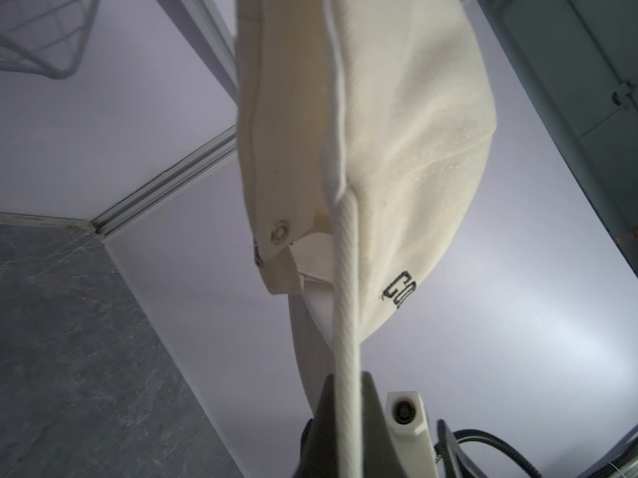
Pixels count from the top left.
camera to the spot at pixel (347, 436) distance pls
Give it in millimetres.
The spot at pixel (347, 436) sits about 61 mm away.
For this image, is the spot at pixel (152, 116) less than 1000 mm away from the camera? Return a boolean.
true
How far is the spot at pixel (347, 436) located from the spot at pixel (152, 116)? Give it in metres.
I get 0.526 m.
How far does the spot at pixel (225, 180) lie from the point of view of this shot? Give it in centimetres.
I'd say 57.5 cm.
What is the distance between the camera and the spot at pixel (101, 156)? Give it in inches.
Somewhere near 18.0 in.
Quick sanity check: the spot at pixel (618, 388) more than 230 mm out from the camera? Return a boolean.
true
